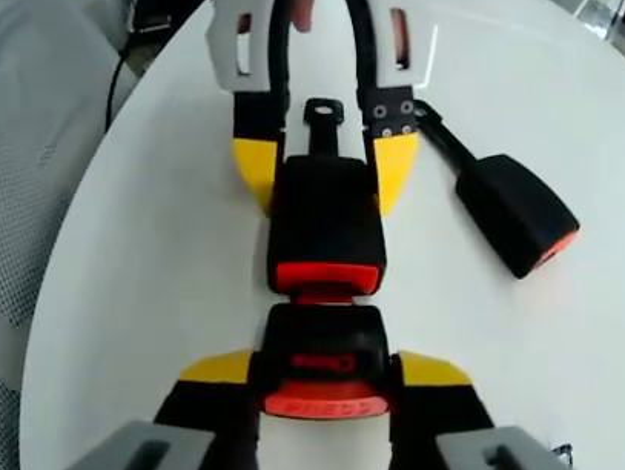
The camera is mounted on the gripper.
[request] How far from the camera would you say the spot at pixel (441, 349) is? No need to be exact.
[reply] 14 centimetres.
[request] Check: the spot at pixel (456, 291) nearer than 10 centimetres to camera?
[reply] No.
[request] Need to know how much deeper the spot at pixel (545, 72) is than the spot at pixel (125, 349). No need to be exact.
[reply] 18 centimetres.
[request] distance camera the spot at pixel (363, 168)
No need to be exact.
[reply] 16 centimetres.
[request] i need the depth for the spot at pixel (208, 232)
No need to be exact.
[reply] 17 centimetres.
